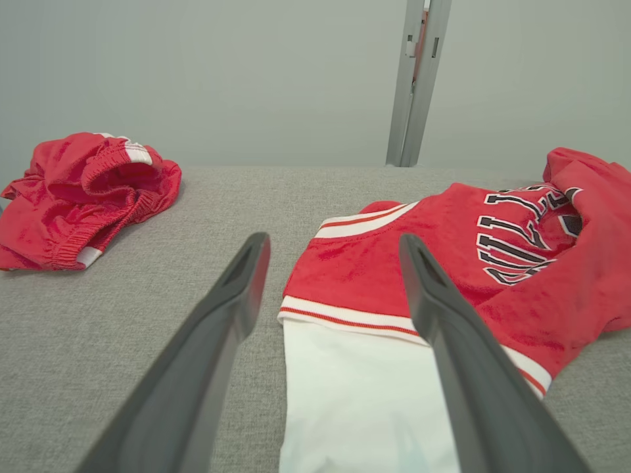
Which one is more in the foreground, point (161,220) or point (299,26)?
point (161,220)
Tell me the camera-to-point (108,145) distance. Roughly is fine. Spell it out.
twenty-eight centimetres
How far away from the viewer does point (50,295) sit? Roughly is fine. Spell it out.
twenty-three centimetres
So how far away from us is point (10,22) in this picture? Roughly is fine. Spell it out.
fifty-five centimetres
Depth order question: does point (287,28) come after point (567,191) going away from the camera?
yes
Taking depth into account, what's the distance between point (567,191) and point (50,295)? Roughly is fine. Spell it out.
forty centimetres
